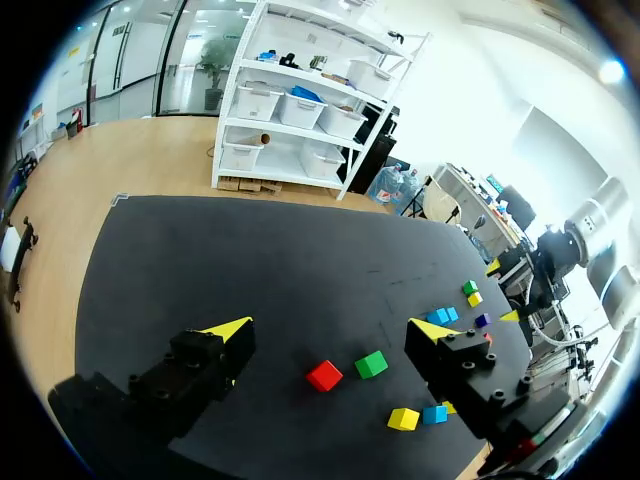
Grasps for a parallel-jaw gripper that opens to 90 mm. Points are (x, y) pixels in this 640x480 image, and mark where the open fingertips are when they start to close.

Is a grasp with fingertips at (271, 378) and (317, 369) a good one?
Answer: No

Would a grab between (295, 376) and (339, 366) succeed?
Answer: Yes

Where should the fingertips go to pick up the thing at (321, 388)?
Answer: [[306, 362], [334, 390]]

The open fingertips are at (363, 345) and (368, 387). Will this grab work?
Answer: Yes

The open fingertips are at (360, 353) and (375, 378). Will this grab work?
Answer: Yes

